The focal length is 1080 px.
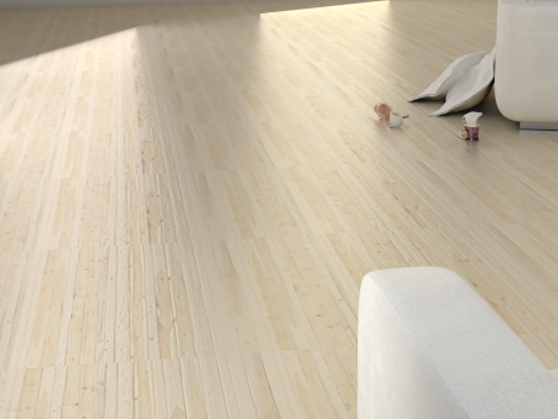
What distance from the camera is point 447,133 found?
495 cm

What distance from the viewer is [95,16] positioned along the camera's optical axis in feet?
32.1

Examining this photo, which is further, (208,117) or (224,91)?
(224,91)

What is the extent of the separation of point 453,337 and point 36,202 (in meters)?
2.88

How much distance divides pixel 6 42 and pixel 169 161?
13.7 ft

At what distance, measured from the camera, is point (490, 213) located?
148 inches

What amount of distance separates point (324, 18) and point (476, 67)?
4.00 meters

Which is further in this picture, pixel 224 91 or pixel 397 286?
pixel 224 91

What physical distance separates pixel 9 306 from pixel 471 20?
6.76 metres

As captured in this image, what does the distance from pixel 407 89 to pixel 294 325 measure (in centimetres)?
341

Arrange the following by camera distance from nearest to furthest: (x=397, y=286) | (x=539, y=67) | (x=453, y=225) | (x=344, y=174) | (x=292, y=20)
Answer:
(x=397, y=286) → (x=453, y=225) → (x=344, y=174) → (x=539, y=67) → (x=292, y=20)

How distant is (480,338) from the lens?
4.27ft

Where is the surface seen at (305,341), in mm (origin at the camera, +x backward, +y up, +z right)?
(-2723, -330, 67)

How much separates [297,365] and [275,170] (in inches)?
73.0

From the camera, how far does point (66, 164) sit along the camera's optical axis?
451 cm

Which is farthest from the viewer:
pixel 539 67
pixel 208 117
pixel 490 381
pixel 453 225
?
pixel 208 117

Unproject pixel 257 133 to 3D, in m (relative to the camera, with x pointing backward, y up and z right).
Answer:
(-5.01, 0.35, -0.10)

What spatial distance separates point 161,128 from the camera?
5.15 meters

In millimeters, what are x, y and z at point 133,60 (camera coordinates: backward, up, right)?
(-7225, 999, -975)

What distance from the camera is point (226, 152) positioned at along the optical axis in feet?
15.3

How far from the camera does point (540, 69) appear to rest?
4808mm

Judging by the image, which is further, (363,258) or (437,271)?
(363,258)

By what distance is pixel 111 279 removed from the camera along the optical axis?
3173mm
